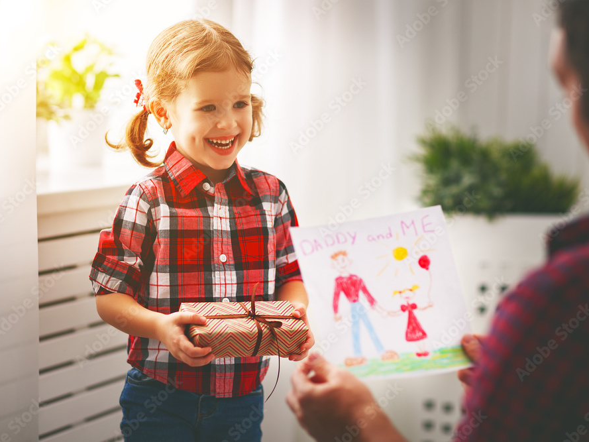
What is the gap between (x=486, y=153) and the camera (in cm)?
163

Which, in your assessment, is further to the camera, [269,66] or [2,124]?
[269,66]

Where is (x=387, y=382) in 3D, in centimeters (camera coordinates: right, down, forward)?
(28, 48, 164)

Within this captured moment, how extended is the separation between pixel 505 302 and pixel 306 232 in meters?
0.54

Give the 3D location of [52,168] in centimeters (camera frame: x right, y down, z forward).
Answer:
(-65, -14, 147)

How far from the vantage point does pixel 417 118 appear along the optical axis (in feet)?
5.65

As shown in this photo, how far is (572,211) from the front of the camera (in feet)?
5.60

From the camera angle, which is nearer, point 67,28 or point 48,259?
point 48,259

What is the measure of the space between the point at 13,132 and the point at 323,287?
2.05 feet

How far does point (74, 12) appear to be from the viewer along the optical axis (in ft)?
4.97

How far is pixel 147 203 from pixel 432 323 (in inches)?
21.4

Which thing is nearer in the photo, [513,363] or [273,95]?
[513,363]

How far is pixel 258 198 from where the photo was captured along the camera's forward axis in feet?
3.40

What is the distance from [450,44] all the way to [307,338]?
1263 millimetres

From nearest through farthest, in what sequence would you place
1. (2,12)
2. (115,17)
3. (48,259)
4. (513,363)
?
(513,363)
(2,12)
(48,259)
(115,17)

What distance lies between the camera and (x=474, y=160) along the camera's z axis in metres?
1.62

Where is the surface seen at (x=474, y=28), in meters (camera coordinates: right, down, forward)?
(0.61, -0.65, 1.88)

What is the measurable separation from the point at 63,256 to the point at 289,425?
0.77m

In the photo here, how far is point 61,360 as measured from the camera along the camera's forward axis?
1299 millimetres

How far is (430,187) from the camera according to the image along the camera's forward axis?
1.63 m

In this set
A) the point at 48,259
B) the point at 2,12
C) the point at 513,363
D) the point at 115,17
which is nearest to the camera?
the point at 513,363

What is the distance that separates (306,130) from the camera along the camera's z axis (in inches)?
58.4

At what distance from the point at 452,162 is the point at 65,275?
1.10 metres
